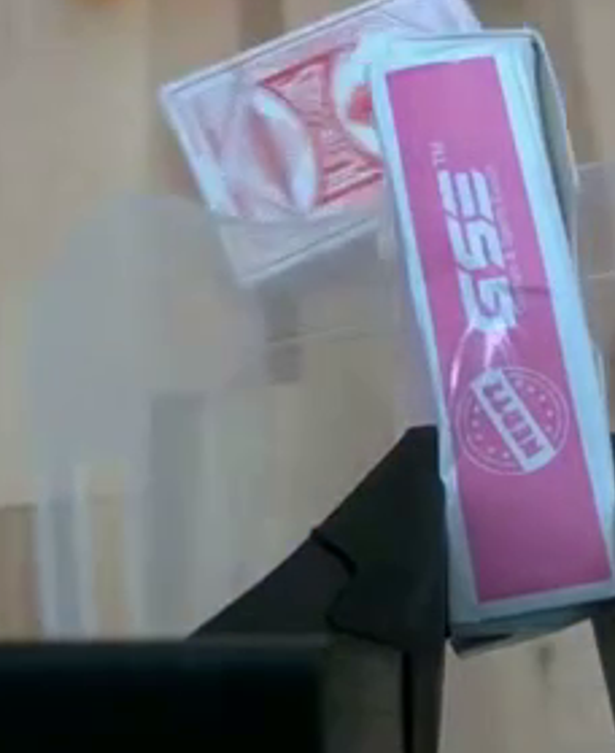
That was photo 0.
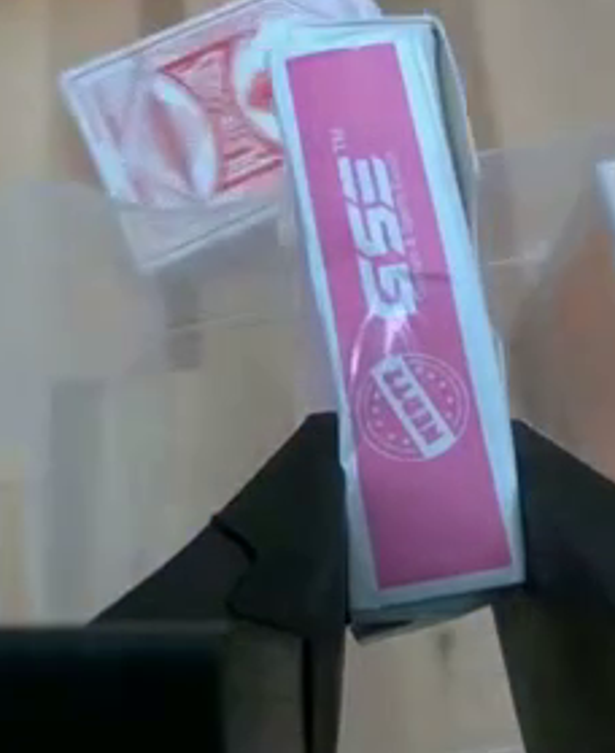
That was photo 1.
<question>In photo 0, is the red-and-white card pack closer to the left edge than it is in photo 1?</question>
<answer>No.</answer>
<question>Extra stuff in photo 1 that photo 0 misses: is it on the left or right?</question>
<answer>Right.</answer>
